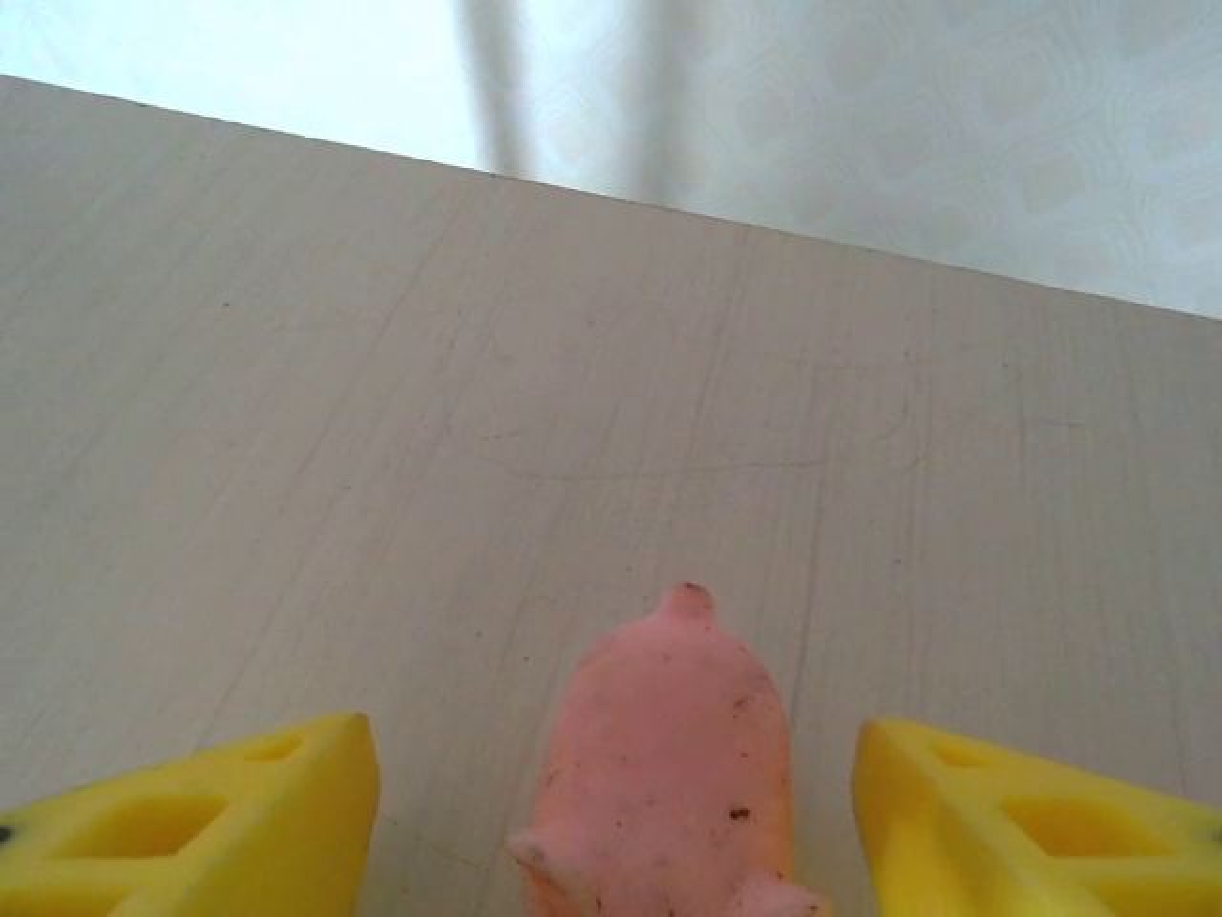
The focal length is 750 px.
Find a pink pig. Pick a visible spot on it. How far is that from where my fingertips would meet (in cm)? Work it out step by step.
Where the fingertips would meet: pixel (615, 755), depth ≈ 9.3 cm
Pink pig: pixel (663, 807), depth ≈ 7.8 cm
Ahead = object depth - fingertip depth = 7.8 - 9.3 = -1.5 cm
Right of the fingertips ≈ 0.5 cm
Down from the fingertips ≈ 0.0 cm
Straight-line distance = √(ahead² + right² + down²) = √((-1.5)² + 0.5² + 0.0²) = 1.6 cm
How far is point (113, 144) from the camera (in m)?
0.179
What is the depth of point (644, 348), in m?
0.147
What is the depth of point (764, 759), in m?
0.083
